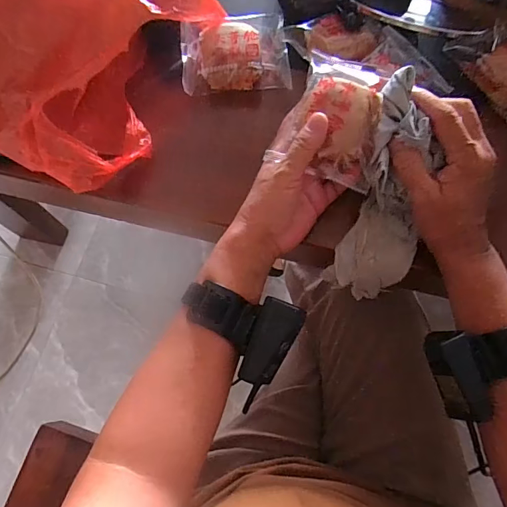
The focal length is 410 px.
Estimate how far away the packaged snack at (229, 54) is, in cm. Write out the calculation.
Opposite edges: (181, 55), (288, 56)
Physical span ≈ 11.4 cm
Span in the image = √((288 - 181)² + (56 - 55)²) = 107 px
Depth = focal length · physical span / span in the image = 410 · 11.4 / 107 = 43.7 cm
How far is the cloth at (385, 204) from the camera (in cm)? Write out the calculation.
Opposite edges: (413, 67), (350, 290)
Physical span ≈ 20.9 cm
Span in the image = √((413 - 350)² + (290 - 67)²) = 232 px
Depth = focal length · physical span / span in the image = 410 · 20.9 / 232 = 36.9 cm
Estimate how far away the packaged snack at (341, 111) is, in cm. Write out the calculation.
Opposite edges: (355, 63), (318, 176)
Physical span ≈ 10.4 cm
Span in the image = √((355 - 318)² + (176 - 63)²) = 119 px
Depth = focal length · physical span / span in the image = 410 · 10.4 / 119 = 35.8 cm
